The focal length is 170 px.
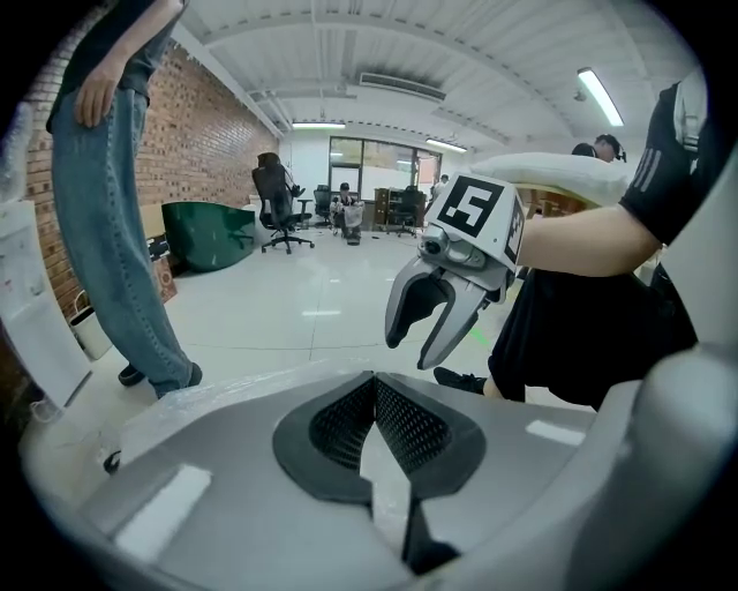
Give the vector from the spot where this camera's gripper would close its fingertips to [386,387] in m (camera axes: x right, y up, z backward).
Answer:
(0.001, -0.001, 0.021)

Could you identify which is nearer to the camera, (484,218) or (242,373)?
(484,218)

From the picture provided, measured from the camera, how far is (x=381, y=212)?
374.3 cm

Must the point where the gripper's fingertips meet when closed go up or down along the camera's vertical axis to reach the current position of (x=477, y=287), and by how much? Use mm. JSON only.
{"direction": "up", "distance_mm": 55}

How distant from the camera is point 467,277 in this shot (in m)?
0.154

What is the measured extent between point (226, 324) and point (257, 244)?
5.636 ft

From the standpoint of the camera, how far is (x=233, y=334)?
2.252 ft

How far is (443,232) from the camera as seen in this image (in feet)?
0.519

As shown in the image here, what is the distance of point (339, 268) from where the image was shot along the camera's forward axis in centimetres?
156.3

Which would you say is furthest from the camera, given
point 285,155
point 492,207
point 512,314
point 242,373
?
point 285,155

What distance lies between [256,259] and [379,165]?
3754mm

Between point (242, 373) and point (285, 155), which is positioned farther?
point (285, 155)

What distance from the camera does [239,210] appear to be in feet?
4.769

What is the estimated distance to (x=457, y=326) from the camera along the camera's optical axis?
14.6 centimetres

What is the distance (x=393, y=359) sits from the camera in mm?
671

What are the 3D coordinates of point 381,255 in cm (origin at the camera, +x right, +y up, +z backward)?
(12.1, 41.7, -207.2)

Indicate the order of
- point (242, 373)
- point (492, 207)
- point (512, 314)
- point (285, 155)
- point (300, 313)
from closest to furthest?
point (492, 207)
point (512, 314)
point (242, 373)
point (300, 313)
point (285, 155)

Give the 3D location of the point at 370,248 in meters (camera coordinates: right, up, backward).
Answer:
(-0.004, 0.562, -2.320)

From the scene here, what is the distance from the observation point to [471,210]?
0.134 metres

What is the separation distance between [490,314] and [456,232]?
1.140 metres

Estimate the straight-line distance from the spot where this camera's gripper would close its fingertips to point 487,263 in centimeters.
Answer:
13.0

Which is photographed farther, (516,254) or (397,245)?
(397,245)

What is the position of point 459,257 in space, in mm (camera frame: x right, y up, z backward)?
(85, 31, -155)

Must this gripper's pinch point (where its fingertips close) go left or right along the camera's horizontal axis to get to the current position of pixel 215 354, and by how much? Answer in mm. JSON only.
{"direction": "left", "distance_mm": 661}

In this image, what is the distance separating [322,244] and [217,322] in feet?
6.070

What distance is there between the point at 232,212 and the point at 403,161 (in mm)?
4097

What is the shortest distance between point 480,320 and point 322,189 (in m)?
4.201
